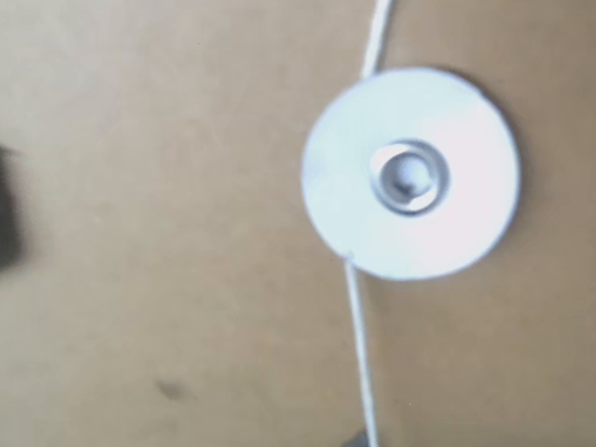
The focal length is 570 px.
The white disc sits 7.7 centimetres from the camera.
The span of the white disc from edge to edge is 2.9 centimetres.
